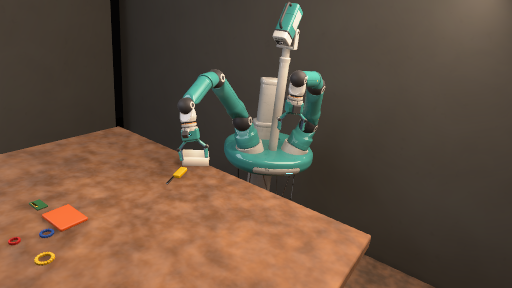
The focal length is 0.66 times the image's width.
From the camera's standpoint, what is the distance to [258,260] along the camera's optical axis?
1.091 metres

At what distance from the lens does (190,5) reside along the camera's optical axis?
2.853 meters

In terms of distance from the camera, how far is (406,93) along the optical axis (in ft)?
6.808

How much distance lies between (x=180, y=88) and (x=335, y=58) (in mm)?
1529

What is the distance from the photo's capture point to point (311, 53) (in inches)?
92.73

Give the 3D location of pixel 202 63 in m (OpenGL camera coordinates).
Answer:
(-0.464, 0.697, -2.938)

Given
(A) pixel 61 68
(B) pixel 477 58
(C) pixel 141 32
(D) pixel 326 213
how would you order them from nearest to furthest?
(B) pixel 477 58
(D) pixel 326 213
(A) pixel 61 68
(C) pixel 141 32

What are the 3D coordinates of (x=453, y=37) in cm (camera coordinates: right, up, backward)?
(108.8, 58.7, -186.8)

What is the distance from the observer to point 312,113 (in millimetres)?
1844

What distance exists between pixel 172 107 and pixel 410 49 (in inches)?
85.17

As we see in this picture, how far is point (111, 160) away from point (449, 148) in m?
1.884

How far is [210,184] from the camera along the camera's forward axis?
1.512 m

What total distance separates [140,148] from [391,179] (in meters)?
1.598

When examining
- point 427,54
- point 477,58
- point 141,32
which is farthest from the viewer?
point 141,32

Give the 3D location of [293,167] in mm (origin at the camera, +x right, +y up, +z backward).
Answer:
(211, -132, -1911)

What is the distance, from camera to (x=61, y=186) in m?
1.364

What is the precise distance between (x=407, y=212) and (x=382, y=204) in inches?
6.44

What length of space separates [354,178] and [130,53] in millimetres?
2517

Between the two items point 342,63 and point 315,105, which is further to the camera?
point 342,63

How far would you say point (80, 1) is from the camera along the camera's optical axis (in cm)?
290.0

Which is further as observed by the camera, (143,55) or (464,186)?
(143,55)

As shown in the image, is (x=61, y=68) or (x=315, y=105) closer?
(x=315, y=105)

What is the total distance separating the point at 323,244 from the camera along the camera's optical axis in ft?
3.952
